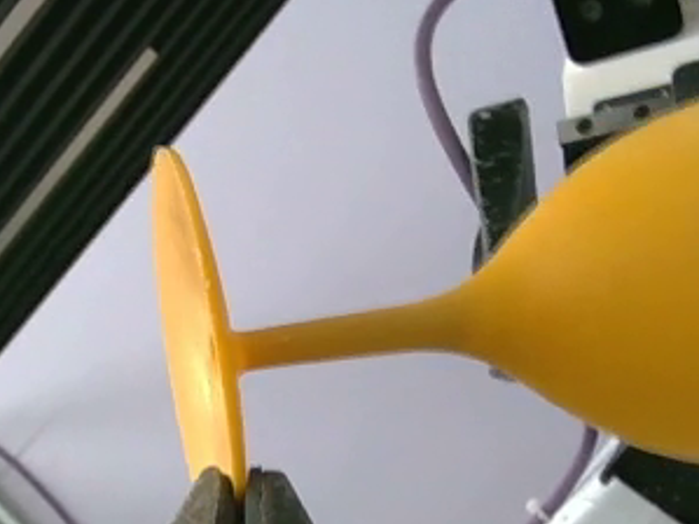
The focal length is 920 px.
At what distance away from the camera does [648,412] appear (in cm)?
16.4

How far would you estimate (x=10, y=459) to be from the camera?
96.9 centimetres

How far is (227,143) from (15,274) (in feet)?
8.636

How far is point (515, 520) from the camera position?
0.877 m

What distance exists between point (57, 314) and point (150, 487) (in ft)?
0.699

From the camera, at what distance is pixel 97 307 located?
965 millimetres

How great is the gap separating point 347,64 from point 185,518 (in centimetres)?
85.3

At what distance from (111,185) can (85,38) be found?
2.674 feet

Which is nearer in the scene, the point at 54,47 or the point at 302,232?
the point at 302,232

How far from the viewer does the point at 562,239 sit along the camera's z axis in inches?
6.66

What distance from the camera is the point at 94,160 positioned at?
3.247m

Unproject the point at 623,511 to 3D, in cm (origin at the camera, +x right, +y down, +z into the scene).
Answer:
(12.7, 11.6, 42.8)

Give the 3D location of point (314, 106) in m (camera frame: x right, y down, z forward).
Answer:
(-0.037, -0.154, 0.939)

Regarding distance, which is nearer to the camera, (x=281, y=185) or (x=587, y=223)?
(x=587, y=223)

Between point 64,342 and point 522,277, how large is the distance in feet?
2.859

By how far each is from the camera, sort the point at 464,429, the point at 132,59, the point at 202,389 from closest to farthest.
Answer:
1. the point at 202,389
2. the point at 464,429
3. the point at 132,59

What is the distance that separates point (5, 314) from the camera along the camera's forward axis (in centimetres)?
345.1

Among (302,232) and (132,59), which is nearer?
(302,232)

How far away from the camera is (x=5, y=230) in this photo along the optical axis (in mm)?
3067

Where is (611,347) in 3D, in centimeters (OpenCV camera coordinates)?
(4.5, 1.5, 16.2)

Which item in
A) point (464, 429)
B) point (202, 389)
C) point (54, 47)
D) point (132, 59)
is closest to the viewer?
point (202, 389)

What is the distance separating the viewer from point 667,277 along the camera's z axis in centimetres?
15.9

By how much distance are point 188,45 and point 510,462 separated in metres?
2.636
